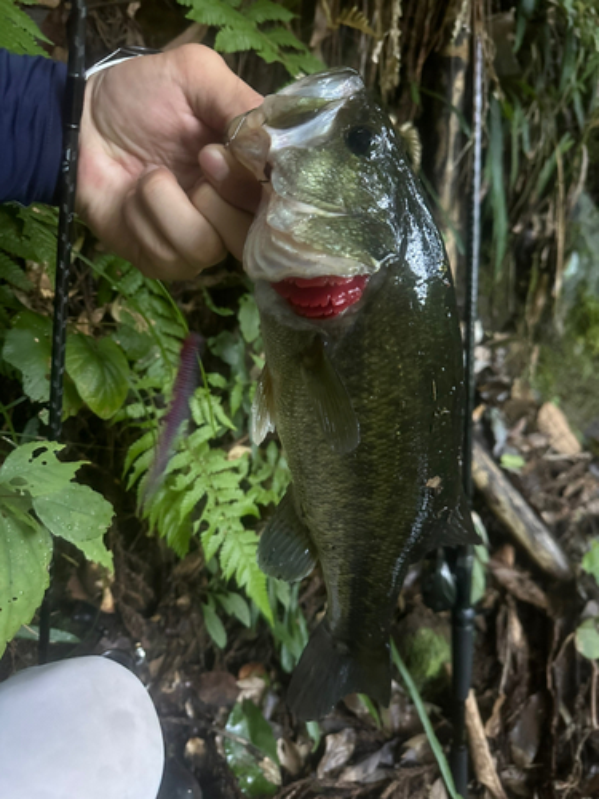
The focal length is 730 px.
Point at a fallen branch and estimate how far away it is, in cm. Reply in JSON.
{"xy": [518, 516], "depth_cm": 51.2}
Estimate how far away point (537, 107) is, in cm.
50.5
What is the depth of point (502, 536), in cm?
52.1
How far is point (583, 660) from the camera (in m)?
0.469
